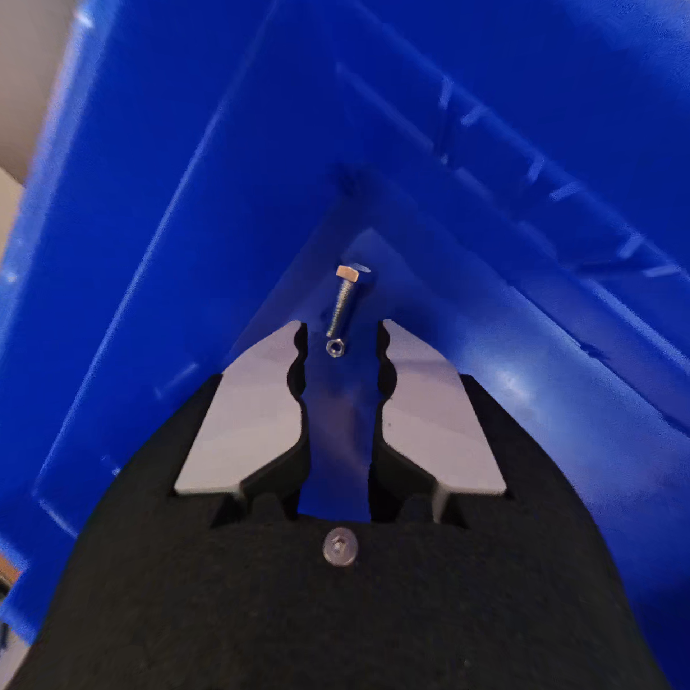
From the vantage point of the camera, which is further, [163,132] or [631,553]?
[631,553]

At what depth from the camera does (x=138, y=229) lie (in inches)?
3.02

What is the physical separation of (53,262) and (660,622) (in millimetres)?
284

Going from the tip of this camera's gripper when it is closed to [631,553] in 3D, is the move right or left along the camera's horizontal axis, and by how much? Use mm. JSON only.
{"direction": "right", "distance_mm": 141}

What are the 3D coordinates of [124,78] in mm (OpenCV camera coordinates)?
(-40, -48, 52)

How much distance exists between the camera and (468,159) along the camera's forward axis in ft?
0.240

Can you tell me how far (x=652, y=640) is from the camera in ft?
0.480

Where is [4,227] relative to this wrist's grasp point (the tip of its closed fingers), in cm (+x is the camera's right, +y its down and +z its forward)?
(-23.3, -7.1, 5.6)

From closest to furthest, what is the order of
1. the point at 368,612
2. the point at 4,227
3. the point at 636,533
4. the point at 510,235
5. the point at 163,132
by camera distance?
the point at 368,612 → the point at 163,132 → the point at 510,235 → the point at 636,533 → the point at 4,227

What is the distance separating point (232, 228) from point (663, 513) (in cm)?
22.3

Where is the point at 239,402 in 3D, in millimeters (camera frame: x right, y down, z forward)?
(-30, 16, 83)

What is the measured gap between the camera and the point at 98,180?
6.1 cm

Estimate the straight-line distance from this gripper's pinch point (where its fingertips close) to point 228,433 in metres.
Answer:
0.082

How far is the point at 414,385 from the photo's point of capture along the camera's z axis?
0.290 ft

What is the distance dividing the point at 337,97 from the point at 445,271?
0.078 meters

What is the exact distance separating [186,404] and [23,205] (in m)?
0.054

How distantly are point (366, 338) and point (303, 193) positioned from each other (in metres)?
0.072

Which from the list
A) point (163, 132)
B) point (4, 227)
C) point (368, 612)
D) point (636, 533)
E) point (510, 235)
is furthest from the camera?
point (4, 227)

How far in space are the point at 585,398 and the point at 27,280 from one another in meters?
0.196

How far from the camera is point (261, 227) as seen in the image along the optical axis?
11.2 centimetres

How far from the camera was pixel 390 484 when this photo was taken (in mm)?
73

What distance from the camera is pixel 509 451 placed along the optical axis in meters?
0.069

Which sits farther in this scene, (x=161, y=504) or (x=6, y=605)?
(x=6, y=605)

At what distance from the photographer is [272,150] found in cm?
8.9

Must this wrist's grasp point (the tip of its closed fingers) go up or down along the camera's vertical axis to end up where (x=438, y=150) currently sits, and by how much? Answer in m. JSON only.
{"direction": "up", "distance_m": 0.044}

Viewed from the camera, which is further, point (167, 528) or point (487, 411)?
point (487, 411)

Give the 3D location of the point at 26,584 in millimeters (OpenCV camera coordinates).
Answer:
(-117, 88, 106)
